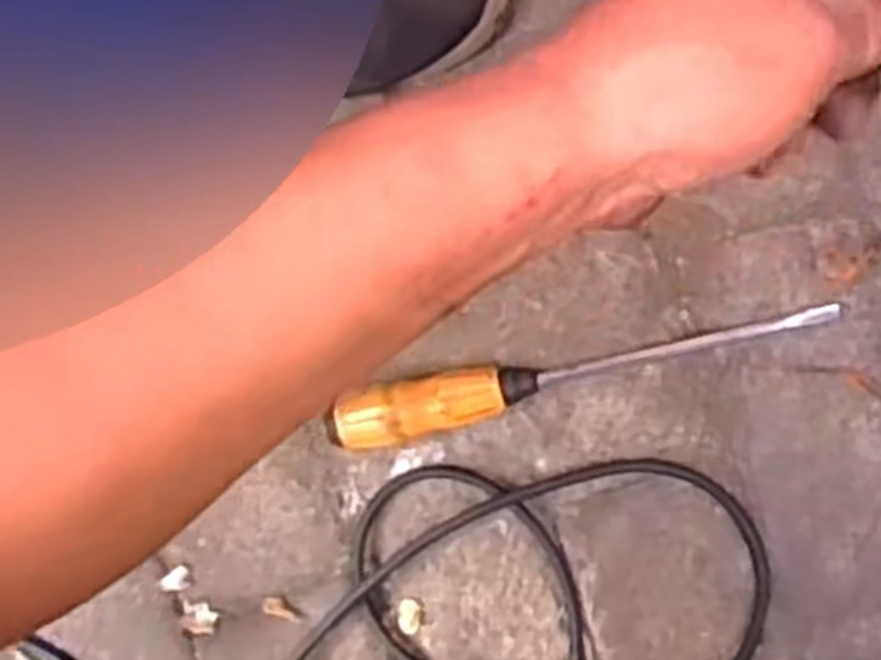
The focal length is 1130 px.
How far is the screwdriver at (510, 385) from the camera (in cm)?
56.5
